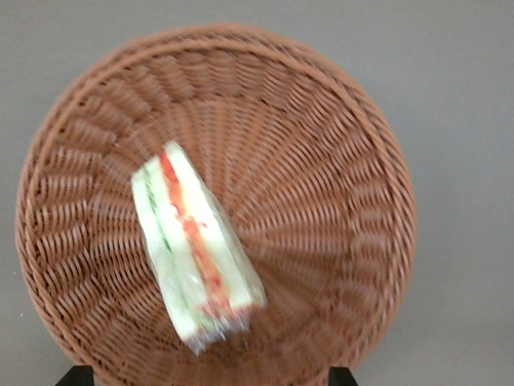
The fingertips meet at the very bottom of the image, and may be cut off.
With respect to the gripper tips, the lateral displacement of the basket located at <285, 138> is 4.7 centimetres to the right.
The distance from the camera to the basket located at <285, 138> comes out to 31.8 centimetres.
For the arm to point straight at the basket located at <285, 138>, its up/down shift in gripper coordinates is 11.1 centimetres up.
